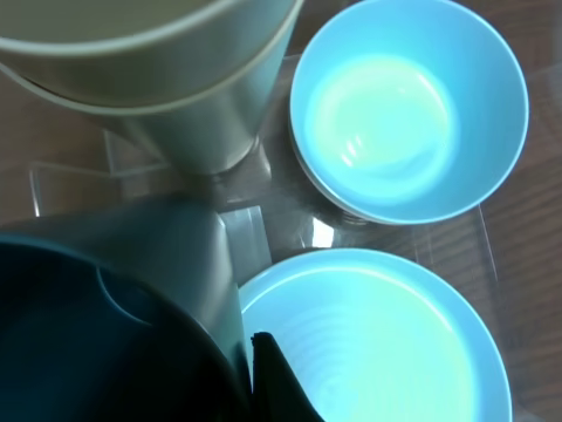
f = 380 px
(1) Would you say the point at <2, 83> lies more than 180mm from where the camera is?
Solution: Yes
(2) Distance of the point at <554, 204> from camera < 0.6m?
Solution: Yes
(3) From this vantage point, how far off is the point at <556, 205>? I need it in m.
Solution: 0.275m
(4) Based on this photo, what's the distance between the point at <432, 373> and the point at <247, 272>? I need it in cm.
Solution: 12.9cm
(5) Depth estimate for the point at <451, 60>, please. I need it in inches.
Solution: 8.6in
